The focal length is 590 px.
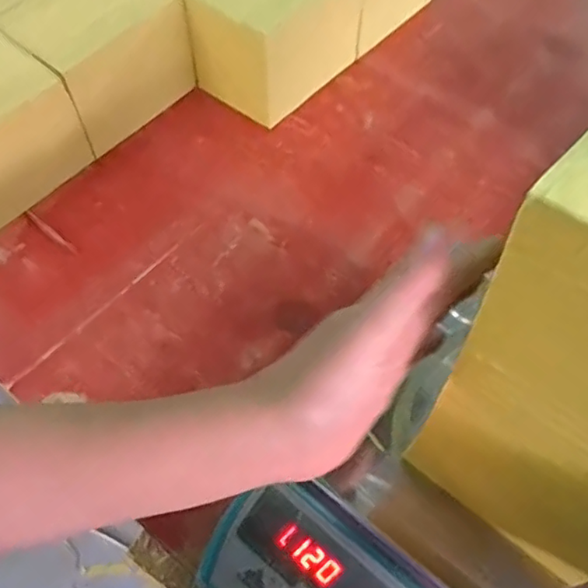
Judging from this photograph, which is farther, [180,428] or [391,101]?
[391,101]

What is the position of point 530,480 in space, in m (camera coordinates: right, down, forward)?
(0.122, 0.097, 0.305)

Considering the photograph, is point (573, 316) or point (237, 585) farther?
point (237, 585)

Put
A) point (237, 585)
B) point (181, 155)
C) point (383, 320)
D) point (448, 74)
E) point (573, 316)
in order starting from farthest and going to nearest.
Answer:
point (448, 74) → point (181, 155) → point (237, 585) → point (383, 320) → point (573, 316)

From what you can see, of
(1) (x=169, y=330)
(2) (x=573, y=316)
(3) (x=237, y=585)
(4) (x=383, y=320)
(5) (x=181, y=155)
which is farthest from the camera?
(5) (x=181, y=155)

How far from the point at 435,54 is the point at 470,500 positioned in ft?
1.95

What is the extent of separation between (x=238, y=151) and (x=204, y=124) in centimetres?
6.2

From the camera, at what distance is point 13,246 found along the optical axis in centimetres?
58.5

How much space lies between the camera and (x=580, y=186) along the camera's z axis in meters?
0.20

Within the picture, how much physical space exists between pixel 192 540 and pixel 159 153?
1.365ft

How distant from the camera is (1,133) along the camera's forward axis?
0.54 m

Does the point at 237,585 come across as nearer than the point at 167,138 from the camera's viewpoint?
Yes

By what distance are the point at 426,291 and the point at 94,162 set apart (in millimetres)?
505

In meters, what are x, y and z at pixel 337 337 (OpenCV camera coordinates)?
(0.018, 0.020, 0.257)

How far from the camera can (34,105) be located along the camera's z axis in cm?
55.2

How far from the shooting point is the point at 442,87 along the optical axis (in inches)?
28.78

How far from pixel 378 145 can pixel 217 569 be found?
1.563ft

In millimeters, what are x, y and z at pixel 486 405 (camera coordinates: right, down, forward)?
(93, 55, 288)

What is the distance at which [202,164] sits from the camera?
2.139ft

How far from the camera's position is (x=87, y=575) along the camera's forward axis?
115.5cm

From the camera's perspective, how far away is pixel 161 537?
16.94 inches

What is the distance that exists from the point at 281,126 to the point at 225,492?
511 millimetres

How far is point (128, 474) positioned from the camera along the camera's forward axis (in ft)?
0.87
